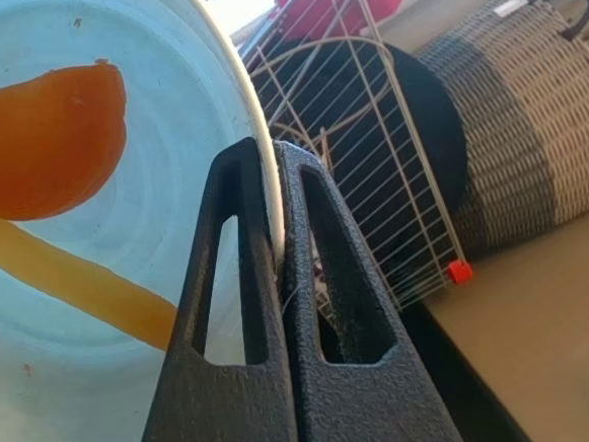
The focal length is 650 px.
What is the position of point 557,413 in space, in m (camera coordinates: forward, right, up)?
(0.887, 0.327, -0.243)

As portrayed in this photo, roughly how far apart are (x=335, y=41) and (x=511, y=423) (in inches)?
22.37

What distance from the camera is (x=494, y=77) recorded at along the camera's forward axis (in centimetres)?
104.3

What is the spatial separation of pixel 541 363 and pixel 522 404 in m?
0.069

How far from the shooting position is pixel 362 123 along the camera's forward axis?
3.212 feet

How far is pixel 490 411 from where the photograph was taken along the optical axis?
3.114 ft

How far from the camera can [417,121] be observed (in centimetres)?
98.3

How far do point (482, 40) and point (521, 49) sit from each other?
6.4 centimetres

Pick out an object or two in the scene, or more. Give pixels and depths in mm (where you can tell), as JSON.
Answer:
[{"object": "white wire rack", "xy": [356, 141]}, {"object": "woven basket", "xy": [541, 111], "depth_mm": 1028}]

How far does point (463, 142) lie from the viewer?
3.295 ft

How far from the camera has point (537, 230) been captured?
1103 mm

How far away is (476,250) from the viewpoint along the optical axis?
1100 mm

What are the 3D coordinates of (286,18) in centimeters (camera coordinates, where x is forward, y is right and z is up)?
(96.6, -1.5, 30.1)

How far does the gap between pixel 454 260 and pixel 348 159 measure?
0.773ft

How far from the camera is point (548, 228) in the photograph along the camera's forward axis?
111.3 cm
